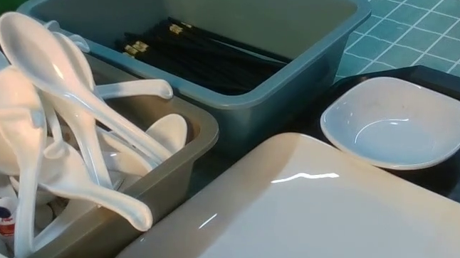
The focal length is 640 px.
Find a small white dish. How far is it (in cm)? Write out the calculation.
Pixel: (394, 122)
Edge pixels: (334, 101), (458, 149)
Size in the image = sqrt((458 - 334)^2 + (149 - 101)^2) = 133 px
Physical size: about 12.9 cm
Depth = focal length * physical size / size in the image = 640 * 12.9 / 133 = 62.1 cm
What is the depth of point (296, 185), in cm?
56.8
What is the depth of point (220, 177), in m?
0.56
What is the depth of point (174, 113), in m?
0.52
